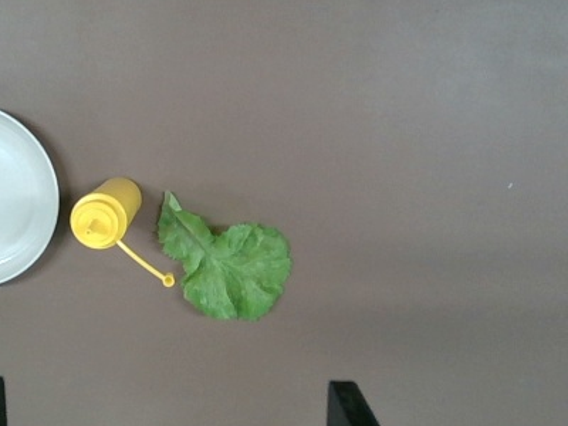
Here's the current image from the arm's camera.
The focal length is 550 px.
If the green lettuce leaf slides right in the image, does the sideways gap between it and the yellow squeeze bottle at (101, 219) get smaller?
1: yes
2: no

2

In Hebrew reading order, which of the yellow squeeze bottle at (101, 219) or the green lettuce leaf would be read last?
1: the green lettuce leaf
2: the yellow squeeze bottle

2

